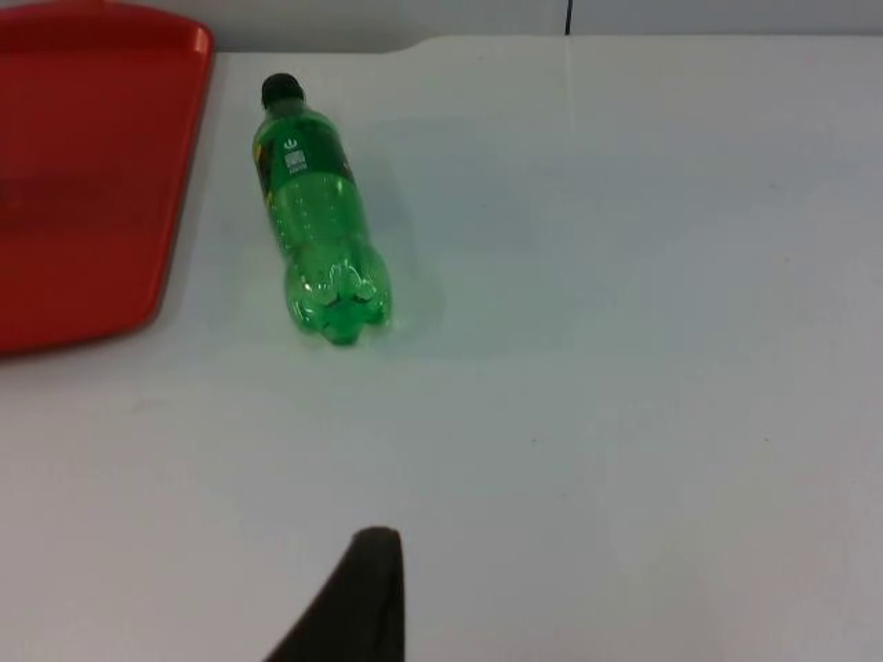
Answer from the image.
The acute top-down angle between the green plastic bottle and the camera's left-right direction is 73 degrees.
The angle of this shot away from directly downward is 41 degrees.
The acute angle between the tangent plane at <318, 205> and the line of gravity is 77 degrees.
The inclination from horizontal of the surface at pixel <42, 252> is 1 degree.
